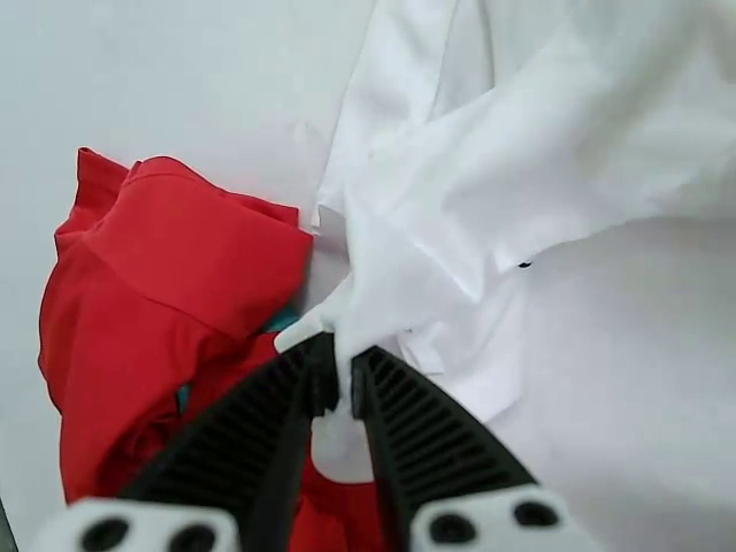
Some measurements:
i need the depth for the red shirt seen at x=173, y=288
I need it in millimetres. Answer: I'd estimate 216 mm.
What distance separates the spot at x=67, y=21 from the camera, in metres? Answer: I'd estimate 0.334 m.
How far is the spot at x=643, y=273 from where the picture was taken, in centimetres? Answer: Depth: 17.9 cm.
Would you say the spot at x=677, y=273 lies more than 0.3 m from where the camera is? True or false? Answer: false
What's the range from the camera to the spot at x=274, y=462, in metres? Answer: It's about 0.090 m away.
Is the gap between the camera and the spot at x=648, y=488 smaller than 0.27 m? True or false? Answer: true
